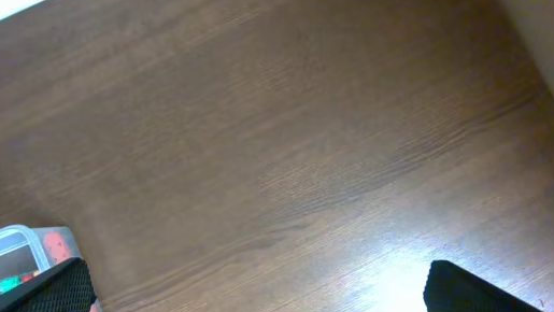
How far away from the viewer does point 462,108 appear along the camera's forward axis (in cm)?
47.3

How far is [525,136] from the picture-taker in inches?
18.70

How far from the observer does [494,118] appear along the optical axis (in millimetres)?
474

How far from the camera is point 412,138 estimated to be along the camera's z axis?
18.26 inches

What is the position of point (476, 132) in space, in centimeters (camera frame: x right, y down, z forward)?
(26.0, -3.1, 47.1)

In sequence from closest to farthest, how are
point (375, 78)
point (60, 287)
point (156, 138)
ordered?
point (60, 287)
point (156, 138)
point (375, 78)

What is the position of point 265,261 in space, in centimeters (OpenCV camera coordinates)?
(-1.5, 13.1, 43.5)

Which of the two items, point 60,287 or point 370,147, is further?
point 370,147

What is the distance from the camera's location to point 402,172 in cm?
45.9

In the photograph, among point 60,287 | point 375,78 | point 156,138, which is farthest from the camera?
point 375,78

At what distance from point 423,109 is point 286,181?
204 millimetres

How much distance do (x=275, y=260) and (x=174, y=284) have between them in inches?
5.02

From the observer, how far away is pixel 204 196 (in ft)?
1.432

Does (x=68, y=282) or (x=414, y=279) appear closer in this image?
(x=68, y=282)

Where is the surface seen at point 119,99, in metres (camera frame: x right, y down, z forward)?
(-0.205, -0.073, 0.440)

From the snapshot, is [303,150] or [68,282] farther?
[303,150]

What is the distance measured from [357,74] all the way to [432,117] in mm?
113

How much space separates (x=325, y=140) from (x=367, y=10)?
18.9 centimetres

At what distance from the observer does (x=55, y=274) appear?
77 mm

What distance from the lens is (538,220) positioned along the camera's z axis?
466 millimetres

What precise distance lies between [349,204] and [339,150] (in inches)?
2.78

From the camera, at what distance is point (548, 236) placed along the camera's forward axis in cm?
46.5

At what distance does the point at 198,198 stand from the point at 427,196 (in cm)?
29.1
